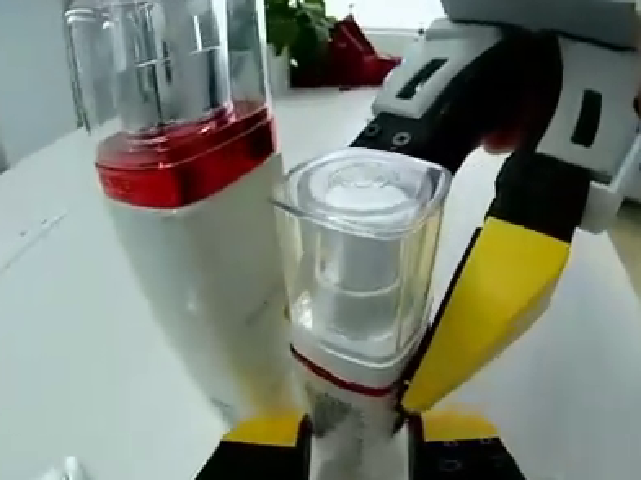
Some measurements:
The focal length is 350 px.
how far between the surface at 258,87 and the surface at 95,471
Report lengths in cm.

18.0

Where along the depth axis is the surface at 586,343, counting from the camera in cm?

15.5

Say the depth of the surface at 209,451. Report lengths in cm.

12.9

